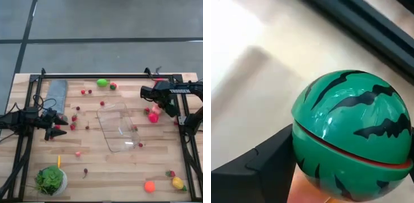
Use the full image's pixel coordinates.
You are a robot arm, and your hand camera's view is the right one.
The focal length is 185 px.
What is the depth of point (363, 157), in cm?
7.2
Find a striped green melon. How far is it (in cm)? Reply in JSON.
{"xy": [351, 136], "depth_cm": 7.1}
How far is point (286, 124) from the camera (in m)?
0.131
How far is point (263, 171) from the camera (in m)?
0.060
